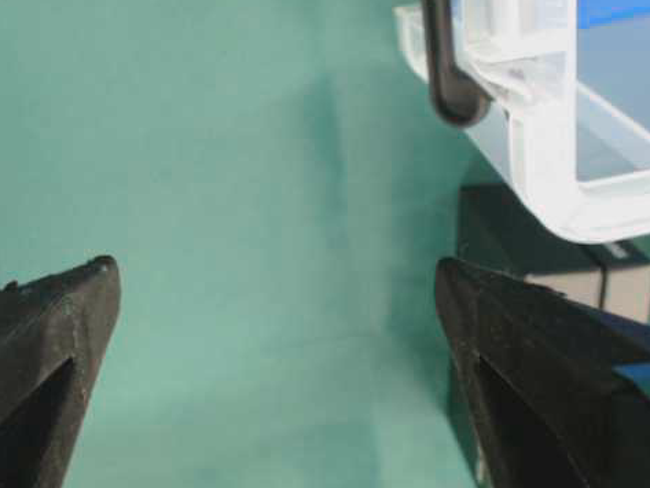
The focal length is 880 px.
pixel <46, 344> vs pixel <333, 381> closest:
Pixel <46, 344>
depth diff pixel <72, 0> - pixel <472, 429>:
-10.4 cm
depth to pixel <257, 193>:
40.6 cm
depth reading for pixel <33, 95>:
36.6 cm
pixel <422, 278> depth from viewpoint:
44.7 cm
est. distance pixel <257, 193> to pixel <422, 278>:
9.9 cm
